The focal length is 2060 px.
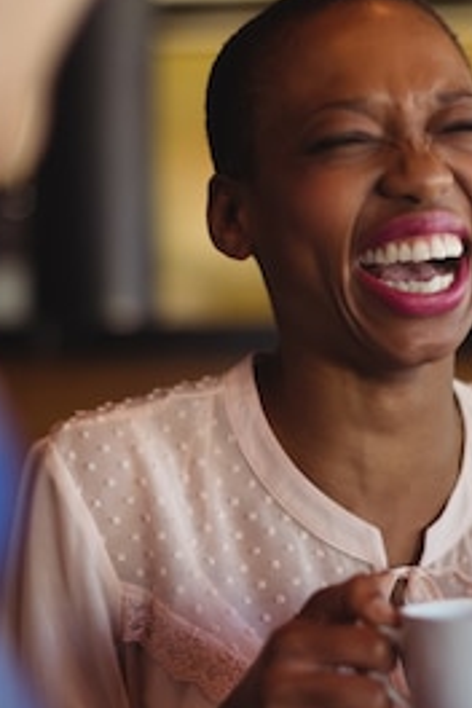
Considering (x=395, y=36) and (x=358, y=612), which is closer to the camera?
(x=358, y=612)

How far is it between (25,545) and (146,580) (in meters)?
0.11

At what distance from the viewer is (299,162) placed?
1720 millimetres

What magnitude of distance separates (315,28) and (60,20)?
3.34 feet

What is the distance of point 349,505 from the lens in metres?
1.76

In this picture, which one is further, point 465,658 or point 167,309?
point 167,309

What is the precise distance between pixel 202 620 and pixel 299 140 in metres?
0.41

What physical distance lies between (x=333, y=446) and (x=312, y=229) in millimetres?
189

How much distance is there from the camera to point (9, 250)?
6702 millimetres

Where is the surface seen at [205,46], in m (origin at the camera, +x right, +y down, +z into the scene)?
(-0.10, -0.99, 6.80)

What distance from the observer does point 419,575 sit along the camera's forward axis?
170cm

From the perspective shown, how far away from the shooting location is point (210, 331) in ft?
10.4

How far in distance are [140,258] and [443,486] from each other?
3016 mm

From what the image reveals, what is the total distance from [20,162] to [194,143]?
6.08 m

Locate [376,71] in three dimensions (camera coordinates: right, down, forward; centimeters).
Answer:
(12, -23, 170)

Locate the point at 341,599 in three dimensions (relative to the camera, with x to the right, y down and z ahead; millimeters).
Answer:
(70, 163, 1362)

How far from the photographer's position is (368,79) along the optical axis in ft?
5.59

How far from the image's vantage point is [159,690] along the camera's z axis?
1715 millimetres

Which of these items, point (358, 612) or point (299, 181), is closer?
point (358, 612)

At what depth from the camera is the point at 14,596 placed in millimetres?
1743

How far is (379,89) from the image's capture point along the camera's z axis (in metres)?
1.70

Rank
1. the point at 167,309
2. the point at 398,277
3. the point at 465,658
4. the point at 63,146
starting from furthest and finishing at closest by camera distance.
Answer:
the point at 167,309
the point at 63,146
the point at 398,277
the point at 465,658

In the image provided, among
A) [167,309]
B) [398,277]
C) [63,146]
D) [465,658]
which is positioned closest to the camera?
[465,658]
